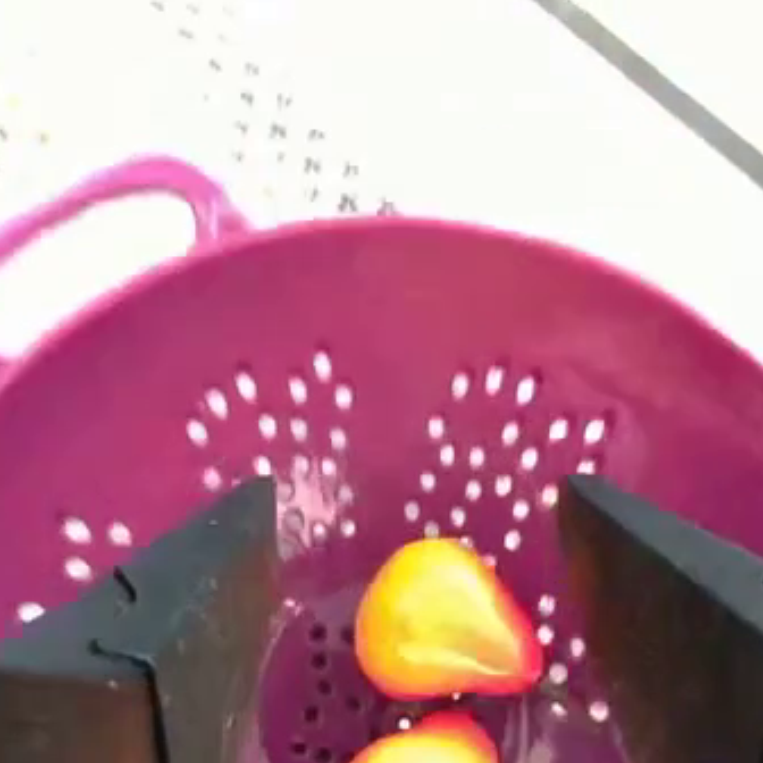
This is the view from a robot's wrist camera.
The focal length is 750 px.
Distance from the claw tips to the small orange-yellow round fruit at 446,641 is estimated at 2 inches.
